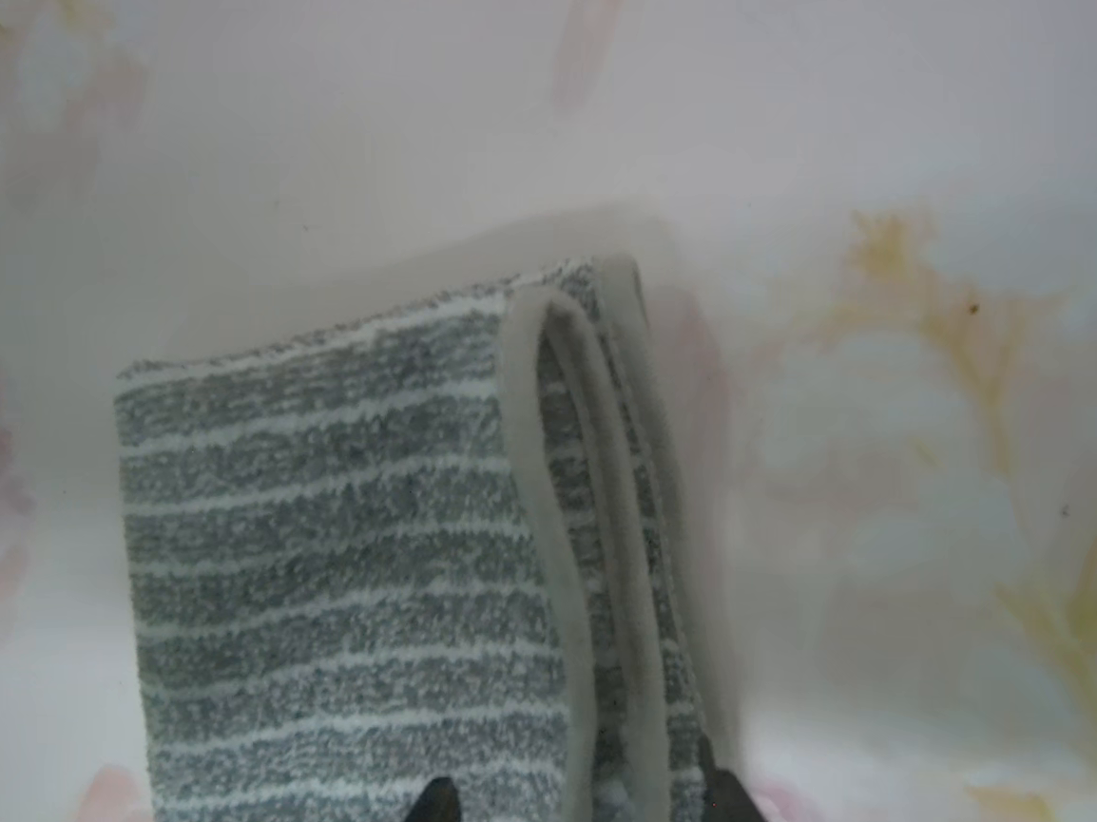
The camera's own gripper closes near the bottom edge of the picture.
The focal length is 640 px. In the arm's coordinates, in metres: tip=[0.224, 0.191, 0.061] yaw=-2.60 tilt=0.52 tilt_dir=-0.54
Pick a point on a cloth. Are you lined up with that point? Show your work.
Cloth: pixel (409, 572)
Spot straight below the gripper: (629, 707)
Offset right in the picture: about -0.048 m
Offset up in the picture: about 0.024 m
Picture right, in the arm's axes = (cos(yaw), sin(yaw)) = (cos(-2.60), sin(-2.60)) = (-0.857, -0.516)
Picture up, in the arm's axes = (-sin(yaw), cos(yaw)) = (0.516, -0.857)
Move = offset right * picture right + offset up * picture up = -0.048 * (-0.857, -0.516) + 0.024 * (0.516, -0.857) = (0.054, 0.004) m
Target = tip + move = (0.224, 0.191) + (0.054, 0.004) = (0.278, 0.195) m
Length of the move = sqrt(0.054^2 + 0.004^2) = 0.054 m
Lined up (within 0.02 m)? 0.054 >= 0.02, so no
